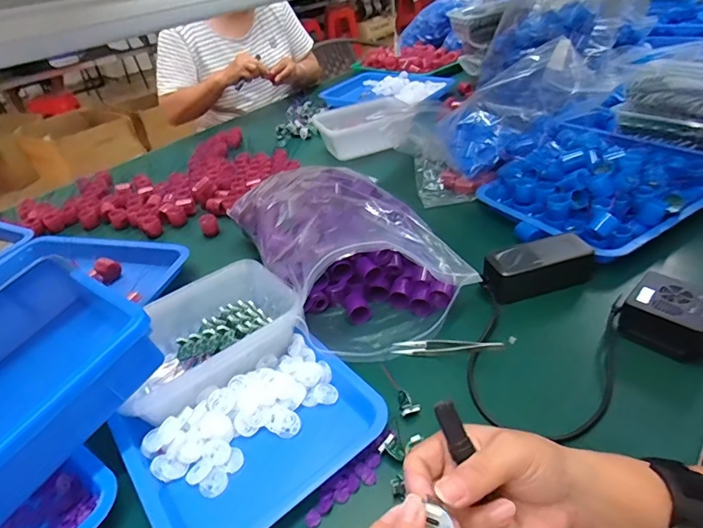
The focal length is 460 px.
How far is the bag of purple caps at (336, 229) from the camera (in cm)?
64.8
